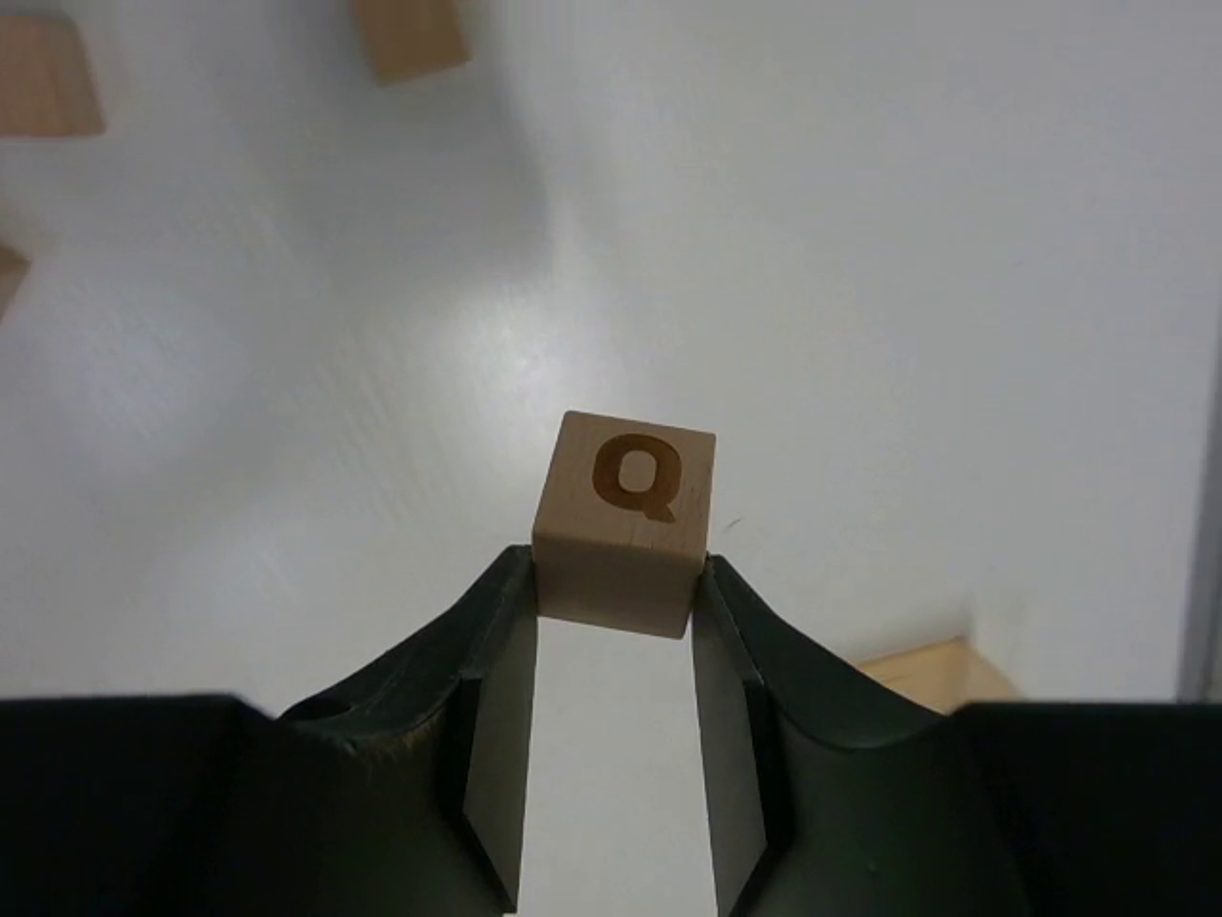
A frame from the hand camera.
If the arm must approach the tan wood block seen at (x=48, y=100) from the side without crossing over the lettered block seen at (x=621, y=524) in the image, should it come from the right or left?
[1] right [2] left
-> [2]
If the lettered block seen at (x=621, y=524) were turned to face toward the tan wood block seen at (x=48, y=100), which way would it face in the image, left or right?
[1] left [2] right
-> [1]
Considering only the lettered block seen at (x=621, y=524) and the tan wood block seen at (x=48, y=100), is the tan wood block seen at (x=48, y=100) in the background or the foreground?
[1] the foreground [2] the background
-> [2]
